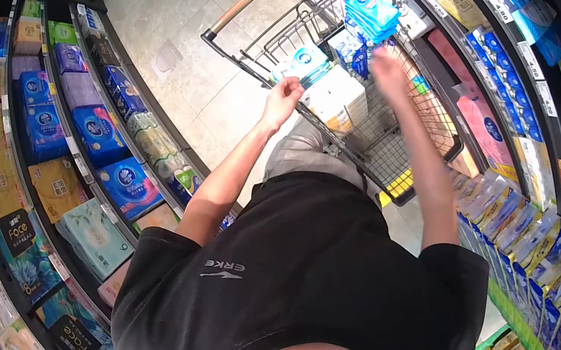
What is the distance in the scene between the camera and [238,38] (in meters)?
1.275

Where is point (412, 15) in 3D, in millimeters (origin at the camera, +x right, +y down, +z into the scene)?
(418, -518, 524)

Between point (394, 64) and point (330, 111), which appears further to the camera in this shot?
point (330, 111)

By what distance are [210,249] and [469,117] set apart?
97.5 cm

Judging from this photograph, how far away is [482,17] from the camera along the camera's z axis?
0.286m

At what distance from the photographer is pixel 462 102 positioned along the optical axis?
26.18 inches

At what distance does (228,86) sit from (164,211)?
85.7 centimetres

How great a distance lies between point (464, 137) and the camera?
0.764m

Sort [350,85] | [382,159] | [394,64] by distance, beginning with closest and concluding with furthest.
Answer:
[394,64] → [350,85] → [382,159]

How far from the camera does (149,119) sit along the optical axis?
1321 mm

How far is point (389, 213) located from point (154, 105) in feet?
5.971

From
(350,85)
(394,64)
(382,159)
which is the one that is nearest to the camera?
(394,64)

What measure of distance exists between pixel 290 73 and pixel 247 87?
2.751ft

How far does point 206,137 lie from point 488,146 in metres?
1.593

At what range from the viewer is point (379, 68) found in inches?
16.32

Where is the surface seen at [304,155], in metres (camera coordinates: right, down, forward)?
(0.066, -0.054, 0.640)

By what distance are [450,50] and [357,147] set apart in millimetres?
677

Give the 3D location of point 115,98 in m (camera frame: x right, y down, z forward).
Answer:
(-1.122, -0.484, 1.192)

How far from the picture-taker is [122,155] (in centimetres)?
99.6

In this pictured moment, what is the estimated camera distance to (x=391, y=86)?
388mm

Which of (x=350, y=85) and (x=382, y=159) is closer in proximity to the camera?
(x=350, y=85)

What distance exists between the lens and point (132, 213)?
0.843 meters
